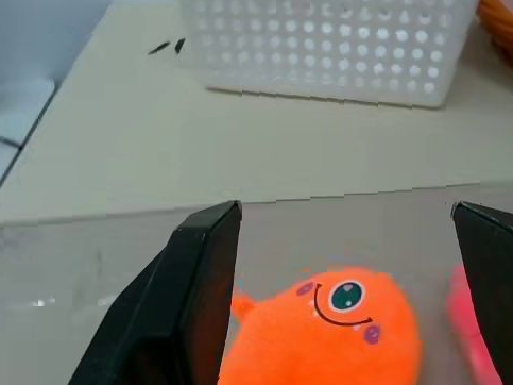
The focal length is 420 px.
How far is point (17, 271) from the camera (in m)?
0.269
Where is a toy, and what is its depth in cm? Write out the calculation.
Pixel: (325, 354)
Edge pixels: (231, 348), (420, 357)
Size in the image = √((420 − 231)² + (357 − 348)²) = 189 px
Real size ≈ 8.8 cm
Distance = focal length × real size ÷ size in the image = 420 × 8.8 ÷ 189 = 19.6 cm
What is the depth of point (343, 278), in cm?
21.0
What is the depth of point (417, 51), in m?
0.329
